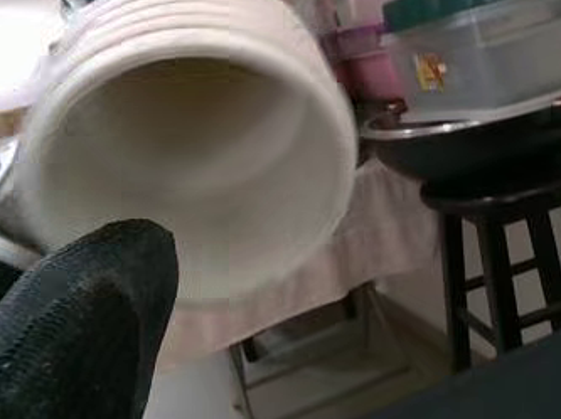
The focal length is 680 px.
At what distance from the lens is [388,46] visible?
100.3cm

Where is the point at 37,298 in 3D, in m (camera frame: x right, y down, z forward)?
(-0.025, 0.009, 0.074)

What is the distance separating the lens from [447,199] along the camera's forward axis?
939 millimetres

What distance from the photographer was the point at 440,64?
0.911 metres

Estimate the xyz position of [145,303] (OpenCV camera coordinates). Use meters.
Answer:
(-0.017, 0.012, 0.089)

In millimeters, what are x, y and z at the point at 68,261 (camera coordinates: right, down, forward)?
(-24, 6, 81)

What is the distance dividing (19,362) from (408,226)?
3.802ft

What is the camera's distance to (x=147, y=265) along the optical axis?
9.2 cm

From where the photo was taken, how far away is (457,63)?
34.65 inches

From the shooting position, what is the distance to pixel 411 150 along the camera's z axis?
916 mm

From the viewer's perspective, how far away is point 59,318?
0.233ft

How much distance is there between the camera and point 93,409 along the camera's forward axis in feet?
0.248

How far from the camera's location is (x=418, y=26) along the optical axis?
905mm
